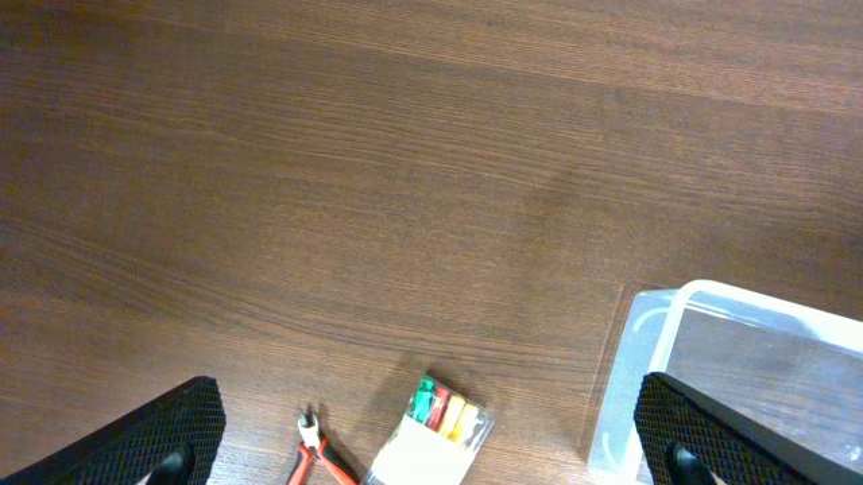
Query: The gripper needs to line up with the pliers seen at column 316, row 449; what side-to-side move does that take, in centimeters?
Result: 9.9 to the left
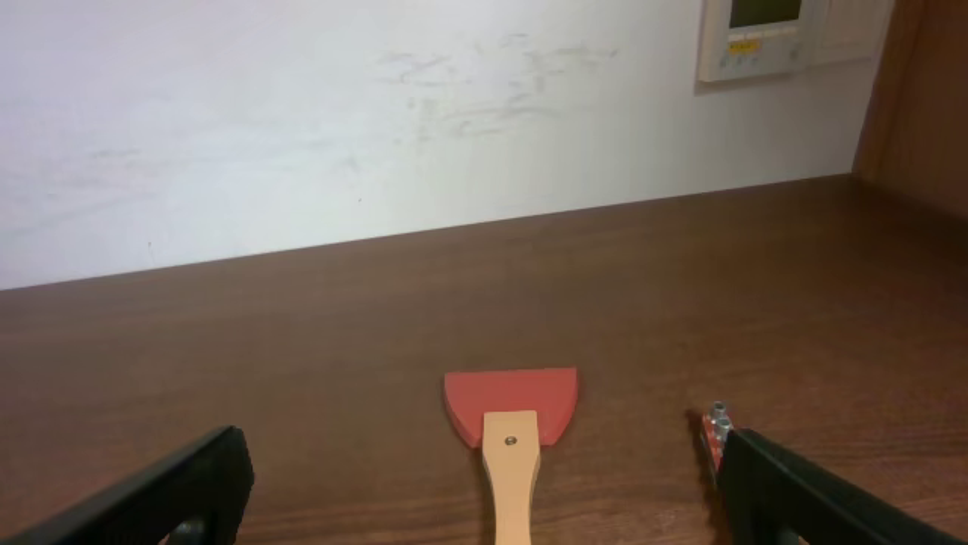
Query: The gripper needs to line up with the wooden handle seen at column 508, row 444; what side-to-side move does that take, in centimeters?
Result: 1.7 to the right
